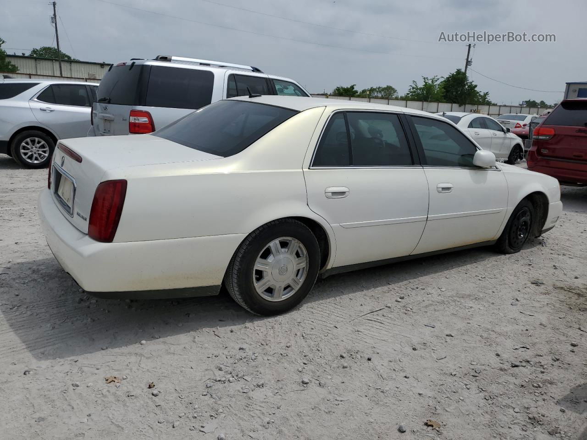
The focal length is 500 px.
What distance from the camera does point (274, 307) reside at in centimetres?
366

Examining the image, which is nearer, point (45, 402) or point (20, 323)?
point (45, 402)

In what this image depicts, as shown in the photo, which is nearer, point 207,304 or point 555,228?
point 207,304

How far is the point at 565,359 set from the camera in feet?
11.2

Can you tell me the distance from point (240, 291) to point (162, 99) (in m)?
4.71

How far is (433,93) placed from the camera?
6081 centimetres

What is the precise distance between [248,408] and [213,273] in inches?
37.5

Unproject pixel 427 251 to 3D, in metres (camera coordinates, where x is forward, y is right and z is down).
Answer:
(4.63, 1.24, 0.29)

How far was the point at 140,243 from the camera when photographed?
118 inches

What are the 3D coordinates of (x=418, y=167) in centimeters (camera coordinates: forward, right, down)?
(437, 110, -46)

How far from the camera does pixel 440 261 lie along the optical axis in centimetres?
527

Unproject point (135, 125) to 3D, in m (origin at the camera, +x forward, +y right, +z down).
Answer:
(7.08, -2.24, -1.34)

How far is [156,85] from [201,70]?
80 cm

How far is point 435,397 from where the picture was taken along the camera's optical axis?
289cm

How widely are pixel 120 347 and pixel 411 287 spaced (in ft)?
8.31

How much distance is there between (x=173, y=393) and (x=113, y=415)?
1.09 feet

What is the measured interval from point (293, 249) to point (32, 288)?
2.08 meters

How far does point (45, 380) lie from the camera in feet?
9.21

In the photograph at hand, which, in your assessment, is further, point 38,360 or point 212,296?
point 212,296

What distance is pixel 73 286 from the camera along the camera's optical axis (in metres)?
3.98

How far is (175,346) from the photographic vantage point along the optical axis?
128 inches

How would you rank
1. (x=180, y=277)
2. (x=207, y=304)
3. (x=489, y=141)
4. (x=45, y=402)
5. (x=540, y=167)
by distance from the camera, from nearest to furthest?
(x=45, y=402)
(x=180, y=277)
(x=207, y=304)
(x=540, y=167)
(x=489, y=141)

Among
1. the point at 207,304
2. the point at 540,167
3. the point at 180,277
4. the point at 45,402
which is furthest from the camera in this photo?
the point at 540,167
